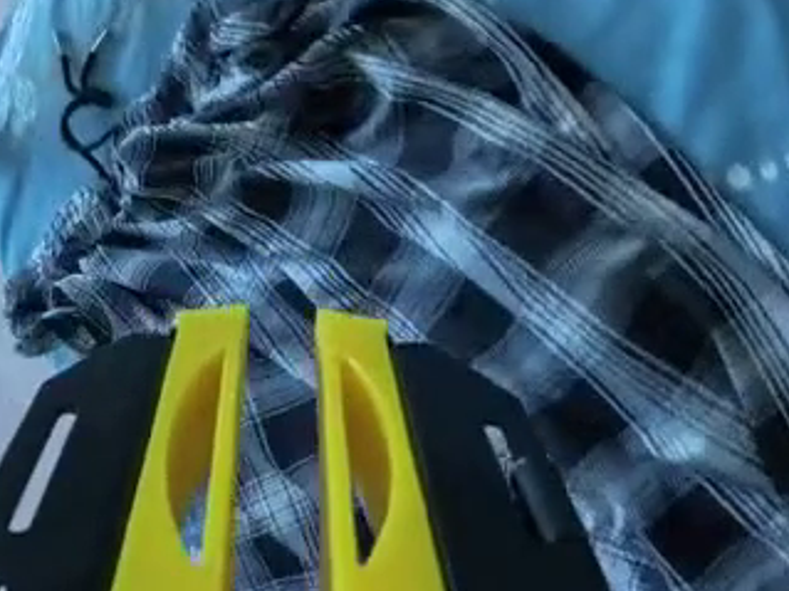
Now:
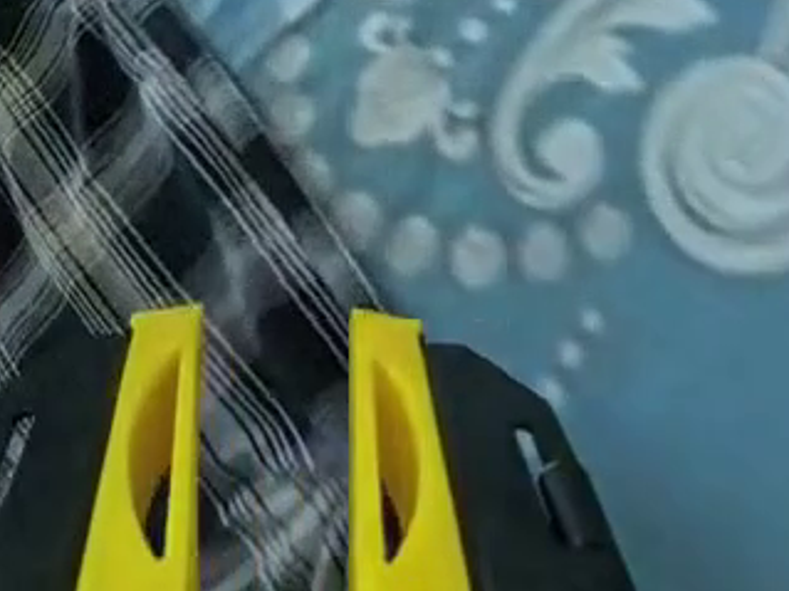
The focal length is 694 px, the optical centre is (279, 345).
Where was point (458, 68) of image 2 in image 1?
out of view
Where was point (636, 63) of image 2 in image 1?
out of view
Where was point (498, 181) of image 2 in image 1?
out of view
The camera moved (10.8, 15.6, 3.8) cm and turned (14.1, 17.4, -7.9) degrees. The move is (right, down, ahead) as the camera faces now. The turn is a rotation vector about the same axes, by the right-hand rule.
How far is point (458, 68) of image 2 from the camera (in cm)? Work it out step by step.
In image 1: out of view, so can't triangulate
Estimated depth ~ 17.8 cm
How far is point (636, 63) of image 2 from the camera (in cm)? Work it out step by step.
In image 1: out of view, so can't triangulate
Estimated depth ~ 15.6 cm
